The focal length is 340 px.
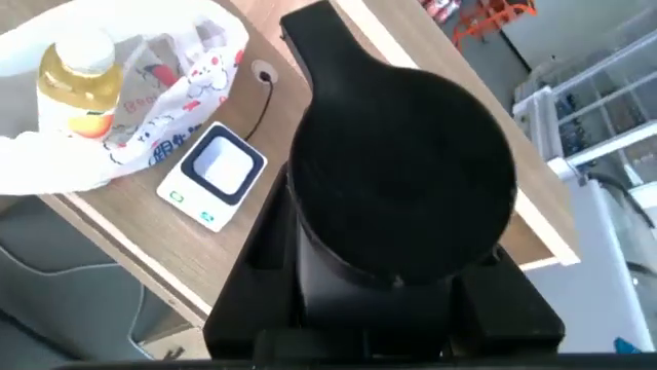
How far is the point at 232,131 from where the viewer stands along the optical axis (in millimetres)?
497

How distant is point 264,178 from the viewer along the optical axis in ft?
1.639

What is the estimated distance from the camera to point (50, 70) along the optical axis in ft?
0.941

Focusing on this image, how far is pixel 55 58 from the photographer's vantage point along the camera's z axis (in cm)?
28.8

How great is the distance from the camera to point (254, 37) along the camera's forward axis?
60.4 cm

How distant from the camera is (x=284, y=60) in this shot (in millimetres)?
646
